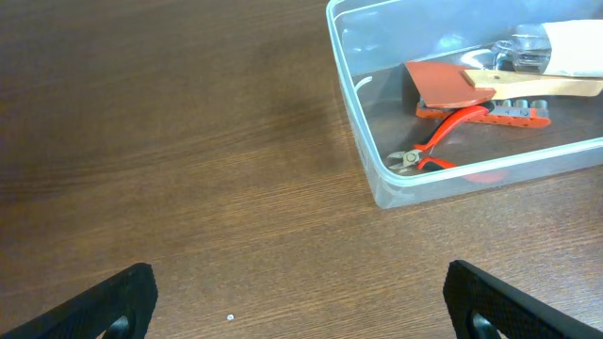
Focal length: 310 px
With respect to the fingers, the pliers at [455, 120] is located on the right.
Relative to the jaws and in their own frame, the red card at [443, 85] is one hundred forty millimetres right, fifteen millimetres up and two hundred forty-one millimetres forward.
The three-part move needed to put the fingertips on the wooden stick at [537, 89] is two hundred twenty-six millimetres right, thirteen millimetres up and two hundred twenty-seven millimetres forward.
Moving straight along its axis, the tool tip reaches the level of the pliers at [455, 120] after two hundred thirteen millimetres.
